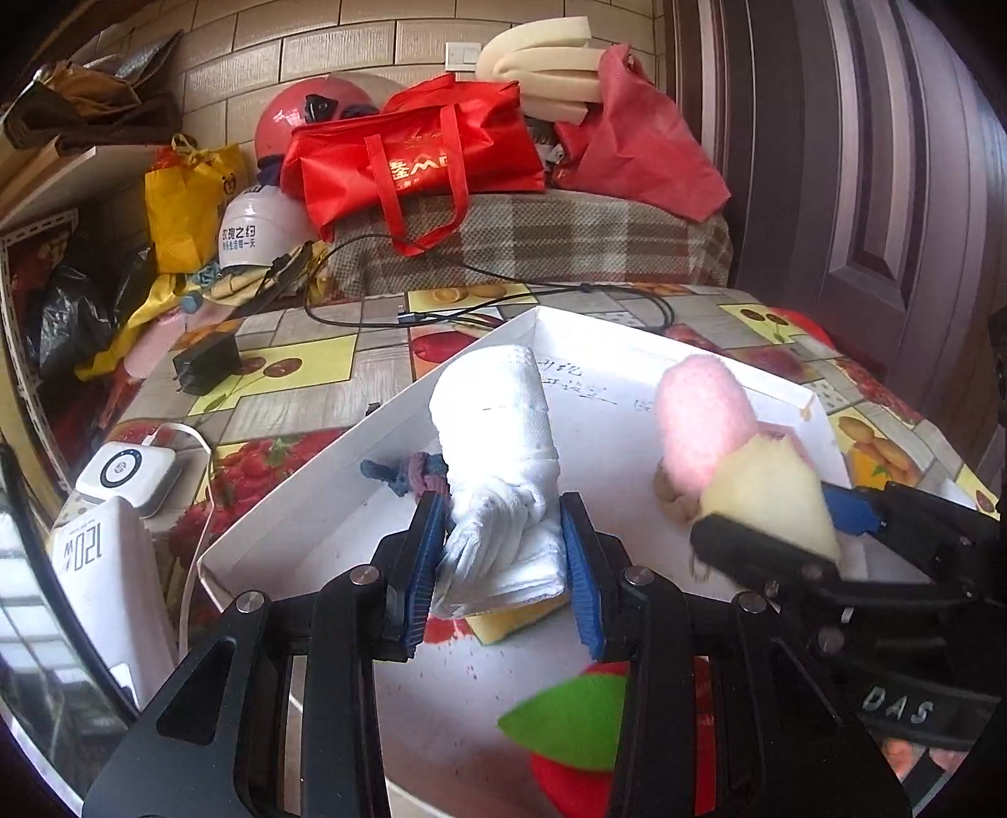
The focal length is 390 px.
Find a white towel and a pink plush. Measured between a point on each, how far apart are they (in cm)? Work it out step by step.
White towel: pixel (505, 555), depth ≈ 9.7 cm
Pink plush: pixel (704, 413), depth ≈ 14.7 cm
Gap across the image ≈ 9.3 cm
Depth gap = 14.7 − 9.7 = 5.0 cm
Total distance = √(gap across the image² + depth gap²) = √(9.3² + 5.0²) = 10.6 cm
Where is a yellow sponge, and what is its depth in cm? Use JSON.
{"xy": [495, 626], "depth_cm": 12.7}
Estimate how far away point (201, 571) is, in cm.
10.6
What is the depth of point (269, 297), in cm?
53.6
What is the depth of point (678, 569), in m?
0.156
